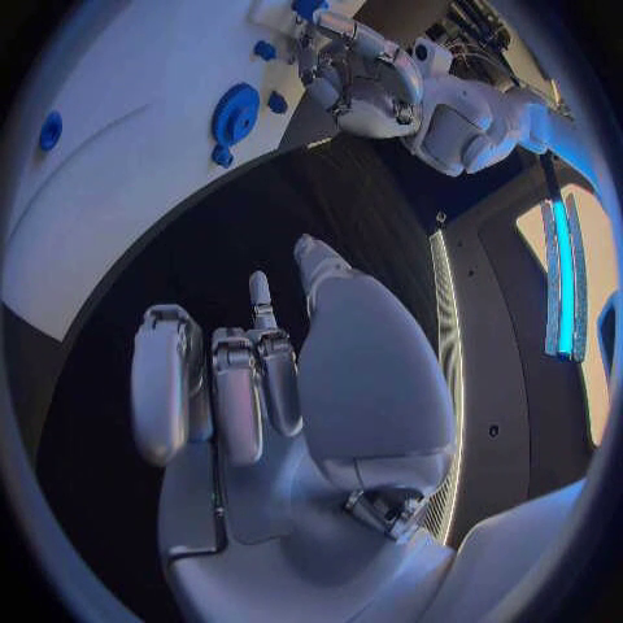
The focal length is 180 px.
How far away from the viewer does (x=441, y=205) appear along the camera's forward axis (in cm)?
183.6

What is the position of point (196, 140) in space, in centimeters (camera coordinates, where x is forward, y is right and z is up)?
(12.1, -10.9, 13.6)

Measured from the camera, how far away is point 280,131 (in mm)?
248

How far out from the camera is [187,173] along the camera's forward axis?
14.2 cm

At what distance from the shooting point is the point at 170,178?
4.91 inches

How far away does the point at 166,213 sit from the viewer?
15.2cm

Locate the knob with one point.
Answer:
(235, 116)

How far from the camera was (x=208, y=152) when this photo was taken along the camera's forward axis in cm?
14.8

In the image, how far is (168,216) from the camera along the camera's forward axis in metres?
0.16

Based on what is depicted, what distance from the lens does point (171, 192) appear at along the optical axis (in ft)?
0.46
